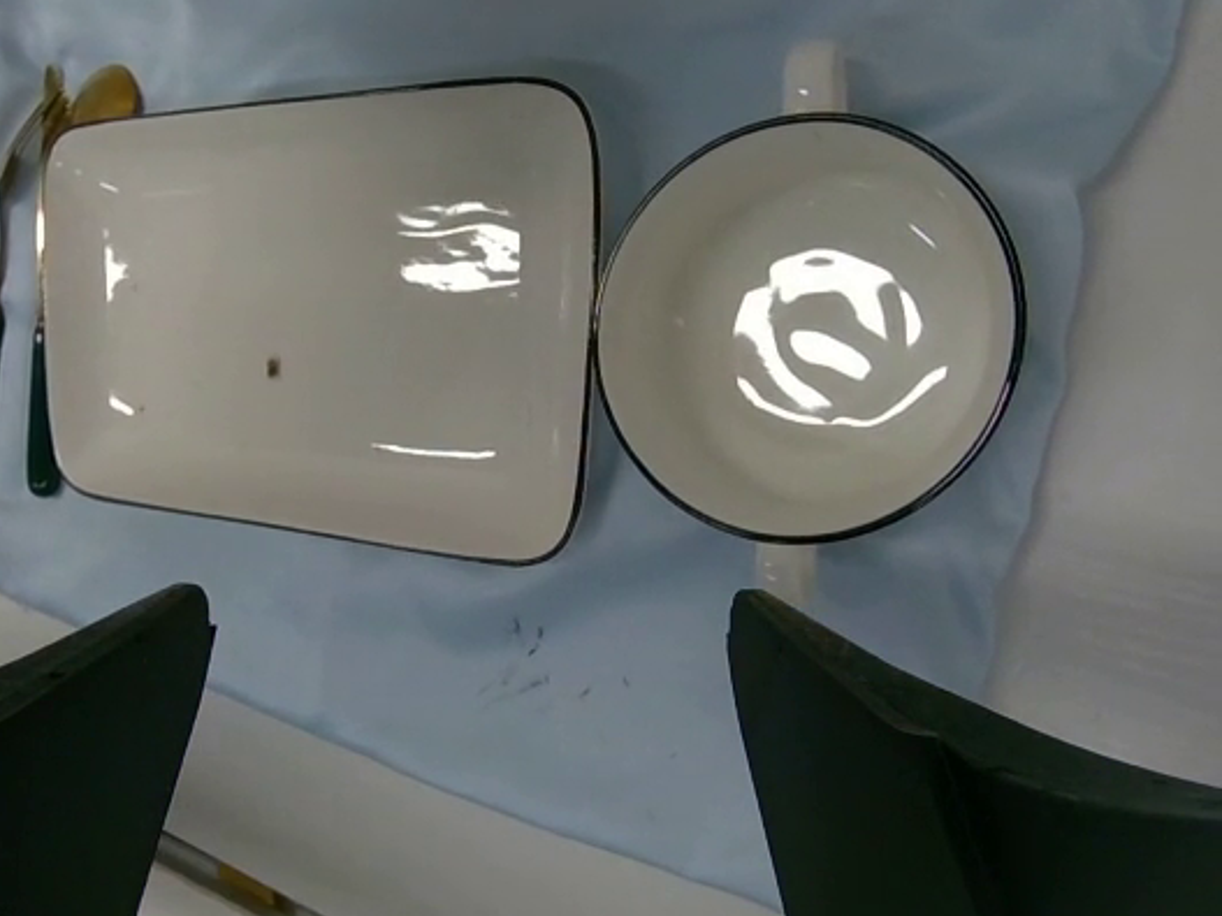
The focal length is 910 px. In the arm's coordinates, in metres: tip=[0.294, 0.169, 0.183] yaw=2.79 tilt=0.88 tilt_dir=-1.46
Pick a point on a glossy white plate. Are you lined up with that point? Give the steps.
Glossy white plate: at (318, 304)
Spot straight below the gripper: (678, 519)
Gap right in the image ~ -0.151 m
Gap up in the image ~ 0.066 m
Image right, in the arm's axes = (cos(yaw), sin(yaw)) = (cos(2.79), sin(2.79)) = (-0.939, 0.344)
Image up, in the arm's axes = (-sin(yaw), cos(yaw)) = (-0.344, -0.939)
Move = gap right * image right + gap up * image up = -0.151 * (-0.939, 0.344) + 0.066 * (-0.344, -0.939) = (0.119, -0.114) m
Goal = tip + move = (0.294, 0.169) + (0.119, -0.114) = (0.413, 0.055) m
Length of the move = sqrt(0.119**2 + (-0.114)**2) = 0.165 m
Lined up (within 0.02 m)? 0.165 >= 0.02, so no
